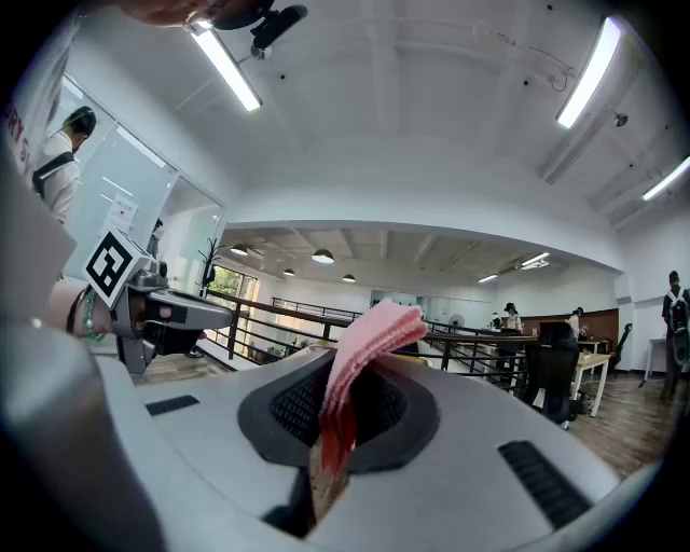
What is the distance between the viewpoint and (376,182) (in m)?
1.993

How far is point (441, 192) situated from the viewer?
70.12 inches

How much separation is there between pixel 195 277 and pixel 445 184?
373.1cm

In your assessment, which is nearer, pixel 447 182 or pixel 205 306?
pixel 205 306

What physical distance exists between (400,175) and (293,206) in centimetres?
153.1

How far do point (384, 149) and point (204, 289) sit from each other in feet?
11.167

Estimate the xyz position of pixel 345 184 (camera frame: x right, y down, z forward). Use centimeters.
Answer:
(-1.1, -118.7, 208.0)

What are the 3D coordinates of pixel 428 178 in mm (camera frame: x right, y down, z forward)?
(1094, -1243, 1871)

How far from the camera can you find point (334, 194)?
2.064 m

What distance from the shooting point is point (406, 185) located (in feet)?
6.214

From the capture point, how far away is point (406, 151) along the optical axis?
2057mm

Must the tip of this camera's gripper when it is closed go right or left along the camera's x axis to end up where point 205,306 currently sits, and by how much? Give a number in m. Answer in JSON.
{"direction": "left", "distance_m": 0.162}

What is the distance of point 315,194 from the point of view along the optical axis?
2135 mm

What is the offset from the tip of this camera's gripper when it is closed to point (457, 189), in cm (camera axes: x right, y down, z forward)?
(145.1, -112.5, 164.2)

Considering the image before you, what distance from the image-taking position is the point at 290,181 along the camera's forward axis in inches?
91.73

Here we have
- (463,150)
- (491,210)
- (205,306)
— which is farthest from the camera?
(463,150)

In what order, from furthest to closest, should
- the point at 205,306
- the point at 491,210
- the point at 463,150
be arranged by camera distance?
the point at 463,150 → the point at 491,210 → the point at 205,306

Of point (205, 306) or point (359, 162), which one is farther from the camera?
point (359, 162)

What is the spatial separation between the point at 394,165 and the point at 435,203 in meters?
0.827

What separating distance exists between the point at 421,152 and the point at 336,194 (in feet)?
4.787

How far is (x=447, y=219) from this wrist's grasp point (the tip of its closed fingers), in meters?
2.066

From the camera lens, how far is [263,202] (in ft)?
7.606

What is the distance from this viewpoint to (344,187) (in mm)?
2070

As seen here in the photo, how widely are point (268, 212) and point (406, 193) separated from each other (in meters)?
1.943

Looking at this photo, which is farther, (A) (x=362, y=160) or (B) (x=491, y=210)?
(A) (x=362, y=160)

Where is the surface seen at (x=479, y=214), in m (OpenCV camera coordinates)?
(1.616, -0.702, 1.606)
